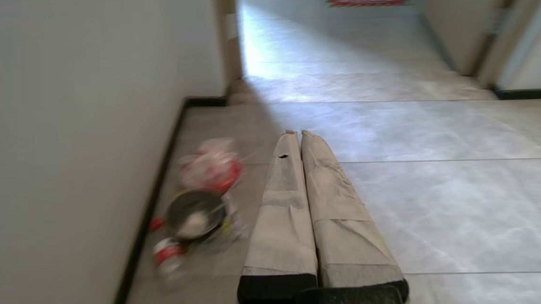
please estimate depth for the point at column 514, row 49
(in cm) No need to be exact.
126 cm

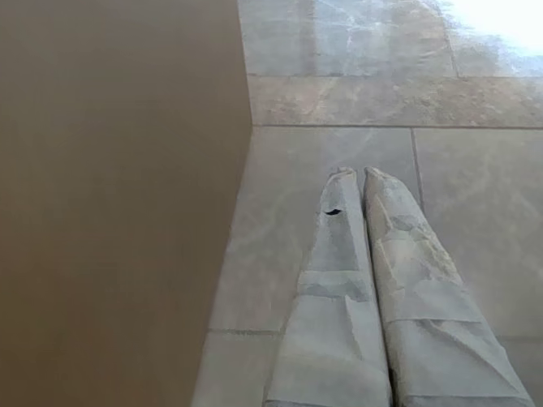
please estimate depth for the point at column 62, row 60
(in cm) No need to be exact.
45 cm

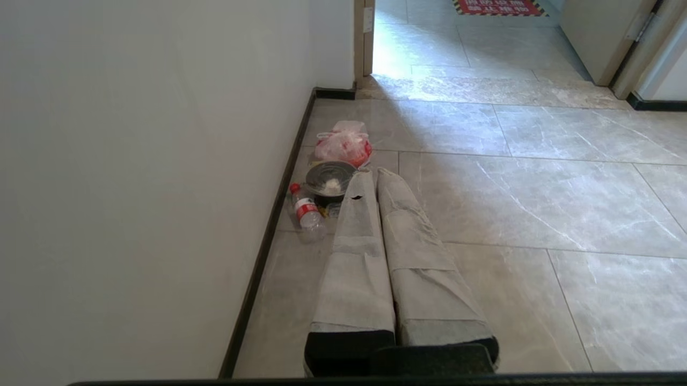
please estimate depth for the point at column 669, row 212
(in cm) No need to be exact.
106 cm

